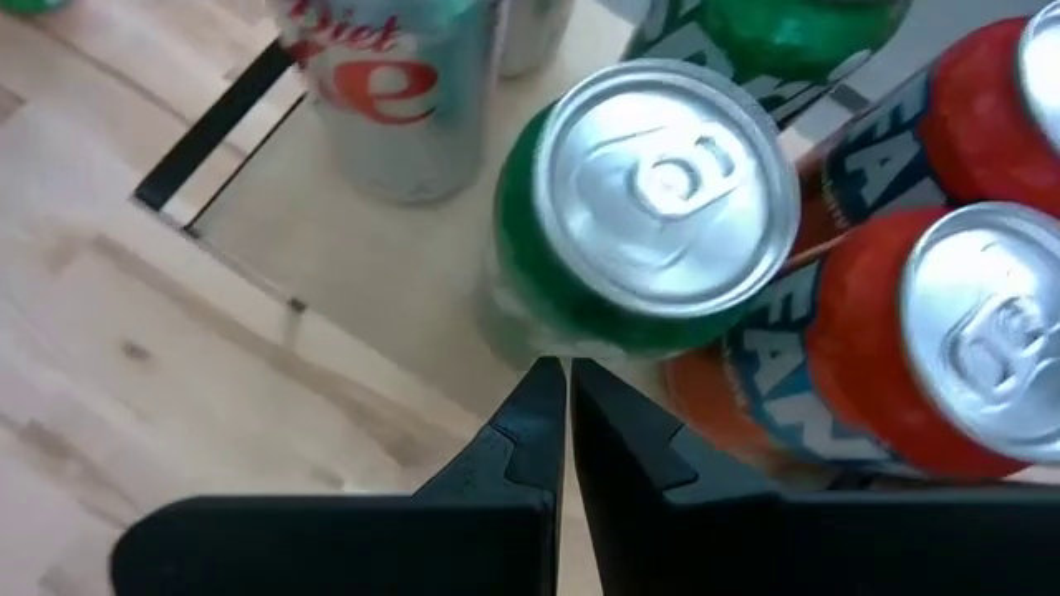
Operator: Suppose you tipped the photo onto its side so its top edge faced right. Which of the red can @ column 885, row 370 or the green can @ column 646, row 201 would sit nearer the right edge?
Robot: the green can
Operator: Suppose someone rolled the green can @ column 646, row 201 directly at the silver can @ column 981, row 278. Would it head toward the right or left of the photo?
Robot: right
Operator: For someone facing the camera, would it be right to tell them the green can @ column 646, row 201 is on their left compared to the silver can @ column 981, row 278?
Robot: no
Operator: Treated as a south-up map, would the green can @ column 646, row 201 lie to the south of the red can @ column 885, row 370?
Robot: yes
